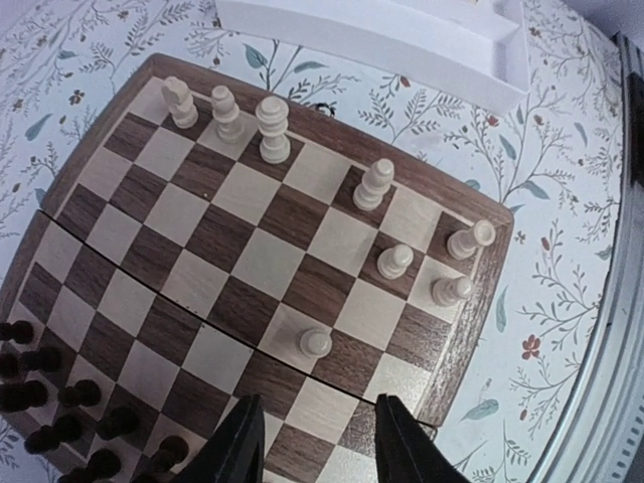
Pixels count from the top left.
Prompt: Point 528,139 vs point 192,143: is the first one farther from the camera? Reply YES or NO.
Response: YES

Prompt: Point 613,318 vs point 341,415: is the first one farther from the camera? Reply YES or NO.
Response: YES

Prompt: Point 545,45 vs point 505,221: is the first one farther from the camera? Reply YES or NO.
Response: YES

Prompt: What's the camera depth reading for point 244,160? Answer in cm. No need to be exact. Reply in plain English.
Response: Close to 20cm.

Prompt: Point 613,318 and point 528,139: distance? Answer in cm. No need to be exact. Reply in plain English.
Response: Just about 17cm.

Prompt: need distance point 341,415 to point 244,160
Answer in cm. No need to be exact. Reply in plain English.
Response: Looks like 15cm.

